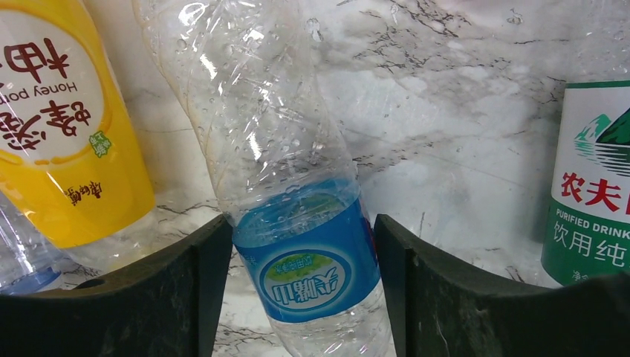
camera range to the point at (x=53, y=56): 4.7 inches
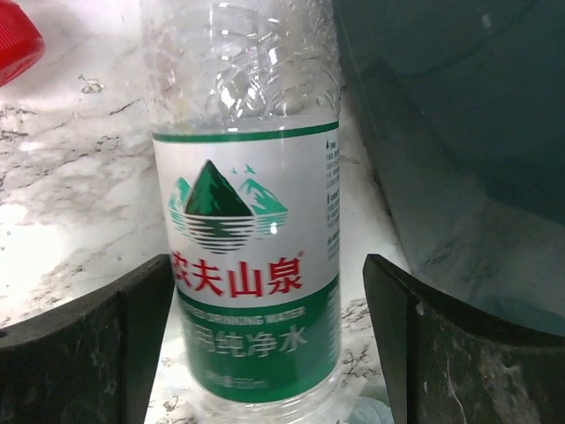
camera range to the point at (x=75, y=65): 5.3 inches
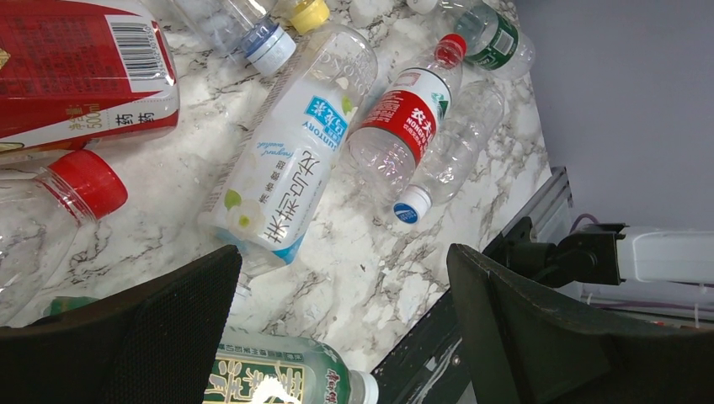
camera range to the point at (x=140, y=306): 3.3 inches
